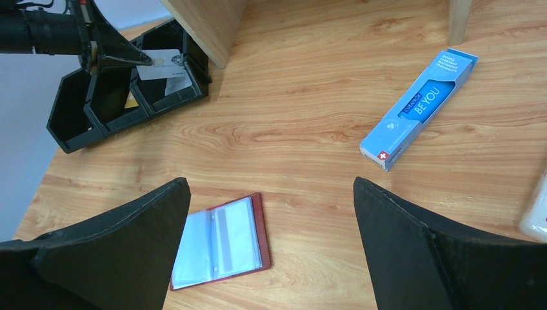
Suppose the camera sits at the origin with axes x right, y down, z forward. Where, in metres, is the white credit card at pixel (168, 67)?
(-0.182, -0.152, 0.488)
